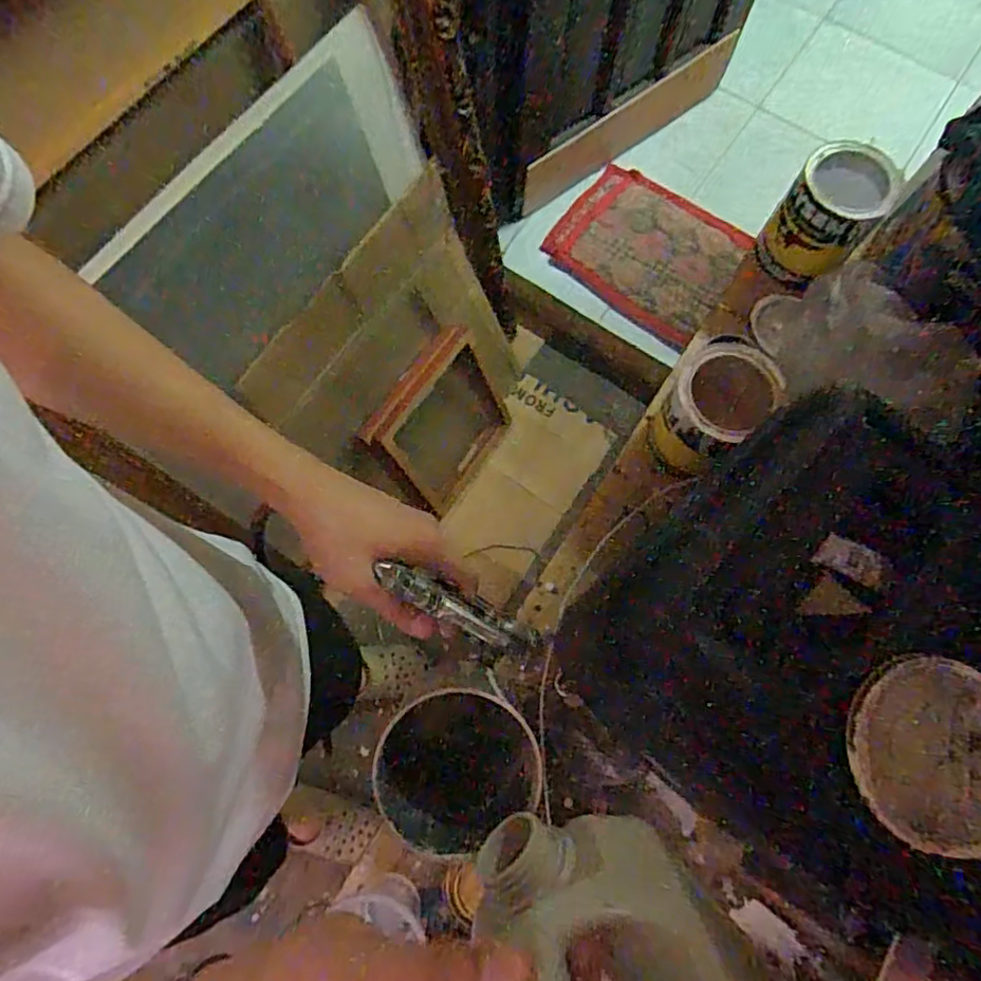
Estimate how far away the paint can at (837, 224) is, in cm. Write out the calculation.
Edges: (873, 146), (783, 284)
Physical size ≈ 20.1 cm
Apparent size = √((873 − 783)² + (284 − 146)²) = 165 px
Focal length ≈ 620 px
Depth = focal length × physical size / apparent size = 620 × 20.1 / 165 = 75.5 cm
